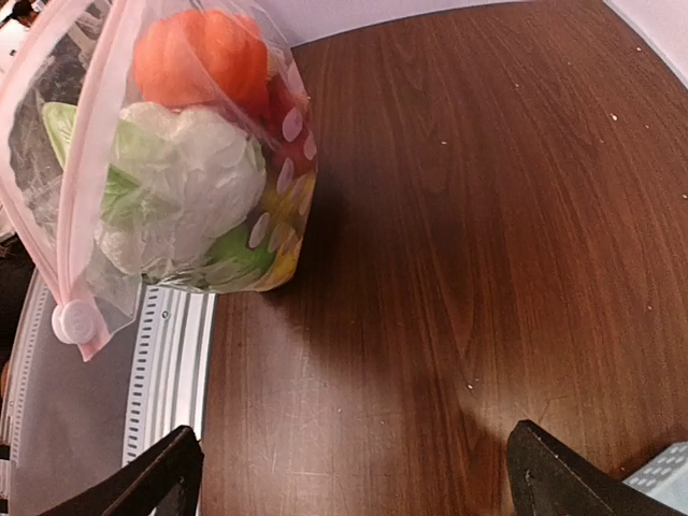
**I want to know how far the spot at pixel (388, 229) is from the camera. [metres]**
0.384 m.

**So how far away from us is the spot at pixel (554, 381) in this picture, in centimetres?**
26.7 cm.

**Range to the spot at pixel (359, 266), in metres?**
0.375 m.

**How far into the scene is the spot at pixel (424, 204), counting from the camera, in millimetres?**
385 mm.

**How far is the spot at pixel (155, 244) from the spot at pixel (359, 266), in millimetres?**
233 mm.

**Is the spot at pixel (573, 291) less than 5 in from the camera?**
No.

